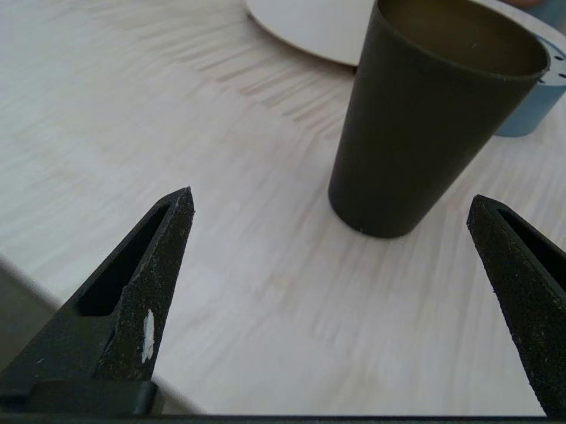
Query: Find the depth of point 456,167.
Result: ~203 mm
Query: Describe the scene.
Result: A dark, tapered cup stands upright on a pale surface, between the two black fingers of a gripper. Behind it are part of a white round object, perhaps a plate, and a light blue object at the right edge.
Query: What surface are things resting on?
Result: A pale, wood-look tabletop
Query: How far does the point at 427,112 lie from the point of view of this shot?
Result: ~173 mm
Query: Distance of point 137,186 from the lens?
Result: ~247 mm
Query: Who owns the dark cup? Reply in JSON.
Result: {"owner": null, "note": "can't tell from the photo"}
